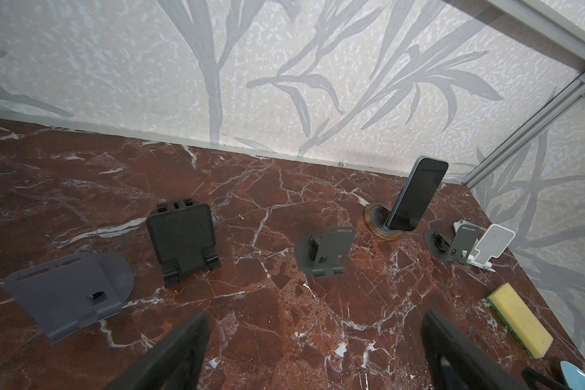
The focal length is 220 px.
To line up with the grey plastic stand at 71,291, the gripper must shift left.
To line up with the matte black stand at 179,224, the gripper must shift left.
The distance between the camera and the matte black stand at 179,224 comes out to 11 inches.
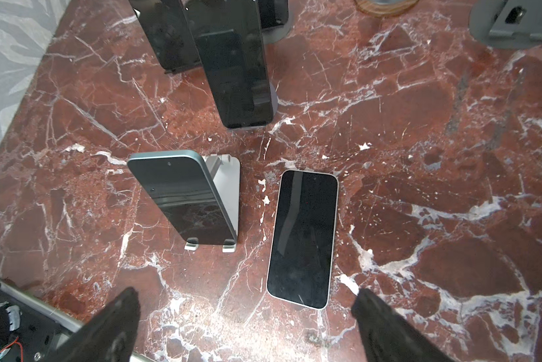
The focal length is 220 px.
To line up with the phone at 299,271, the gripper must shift right.
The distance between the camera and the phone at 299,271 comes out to 10 inches.
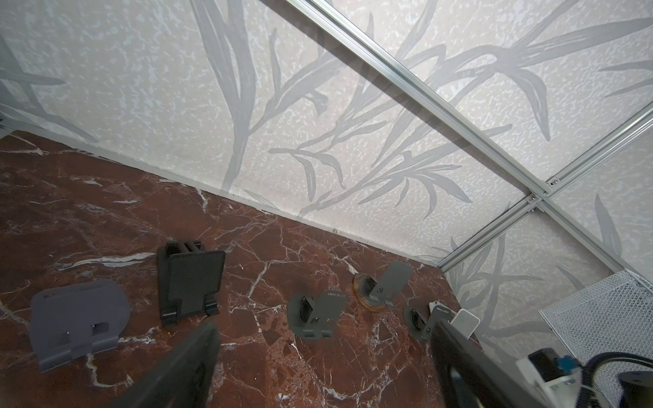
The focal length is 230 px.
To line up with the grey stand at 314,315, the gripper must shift left.
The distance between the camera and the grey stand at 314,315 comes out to 15 inches.
